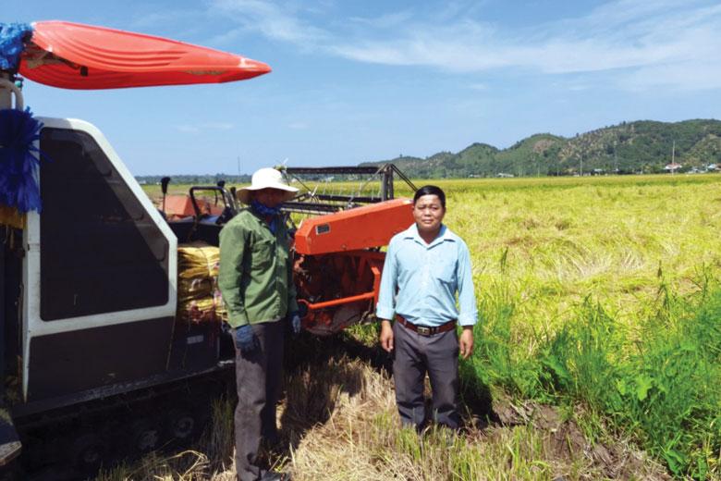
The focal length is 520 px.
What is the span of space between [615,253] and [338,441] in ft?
18.9

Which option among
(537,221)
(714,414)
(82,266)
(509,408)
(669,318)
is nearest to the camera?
(82,266)

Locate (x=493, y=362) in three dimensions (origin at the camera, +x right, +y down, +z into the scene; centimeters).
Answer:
(99, 91, 390)

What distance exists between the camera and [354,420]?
3.67m

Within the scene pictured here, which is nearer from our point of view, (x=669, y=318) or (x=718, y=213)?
(x=669, y=318)

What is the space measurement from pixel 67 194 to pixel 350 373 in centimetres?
260

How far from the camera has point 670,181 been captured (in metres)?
50.0

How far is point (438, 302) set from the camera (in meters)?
3.11

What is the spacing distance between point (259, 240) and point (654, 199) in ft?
57.8

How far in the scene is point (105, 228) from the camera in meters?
2.66

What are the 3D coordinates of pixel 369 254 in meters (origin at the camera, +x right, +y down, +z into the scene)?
(0.07, 0.12, 4.19)

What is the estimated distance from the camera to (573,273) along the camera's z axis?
272 inches

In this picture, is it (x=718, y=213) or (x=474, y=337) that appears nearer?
(x=474, y=337)

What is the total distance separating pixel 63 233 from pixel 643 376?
3.39 metres

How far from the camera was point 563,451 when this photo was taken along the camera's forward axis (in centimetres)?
323

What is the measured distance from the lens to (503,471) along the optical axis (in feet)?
9.16

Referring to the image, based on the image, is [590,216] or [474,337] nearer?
[474,337]

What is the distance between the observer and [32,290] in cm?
239

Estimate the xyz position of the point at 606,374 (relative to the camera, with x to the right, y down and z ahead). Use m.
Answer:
(1.58, 0.85, 3.33)

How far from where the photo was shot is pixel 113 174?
2680mm

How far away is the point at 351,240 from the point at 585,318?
218 centimetres

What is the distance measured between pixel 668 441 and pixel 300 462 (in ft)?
7.11

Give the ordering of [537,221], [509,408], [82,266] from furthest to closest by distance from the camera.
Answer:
[537,221] → [509,408] → [82,266]
